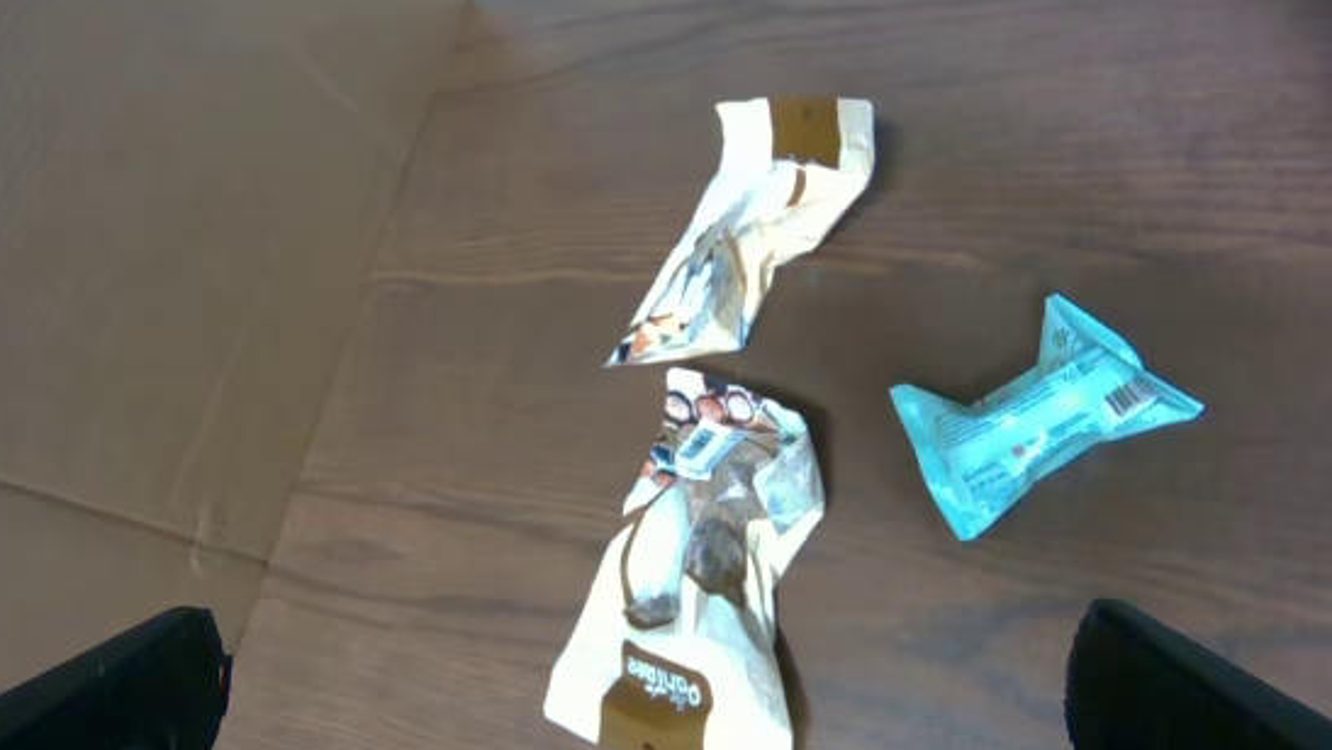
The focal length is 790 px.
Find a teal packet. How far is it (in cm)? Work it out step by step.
Position in the image: (1087, 400)
Endpoints: (922, 466), (1133, 350)
Apparent span = √((1133 - 922)² + (466 - 350)²) = 241 px
Real span ≈ 11.3 cm
Distance = focal length × real span / apparent span = 790 × 11.3 / 241 = 37.0 cm
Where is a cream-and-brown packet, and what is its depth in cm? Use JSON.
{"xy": [666, 687], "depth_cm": 42.2}
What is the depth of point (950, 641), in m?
0.396
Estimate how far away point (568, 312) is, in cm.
59.3
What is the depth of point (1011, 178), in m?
0.479
